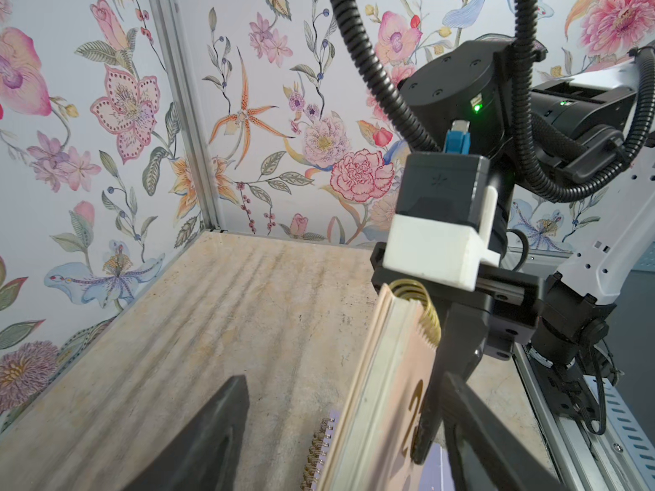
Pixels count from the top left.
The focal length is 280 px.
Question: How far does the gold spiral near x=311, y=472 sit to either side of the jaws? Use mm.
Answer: left by 41

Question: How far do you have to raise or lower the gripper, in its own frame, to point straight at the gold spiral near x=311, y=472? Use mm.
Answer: down by 311

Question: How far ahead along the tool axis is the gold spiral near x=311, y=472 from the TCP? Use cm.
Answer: 12.1

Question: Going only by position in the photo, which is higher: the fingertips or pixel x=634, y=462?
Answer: the fingertips

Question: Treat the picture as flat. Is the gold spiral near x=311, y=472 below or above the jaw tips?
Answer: below

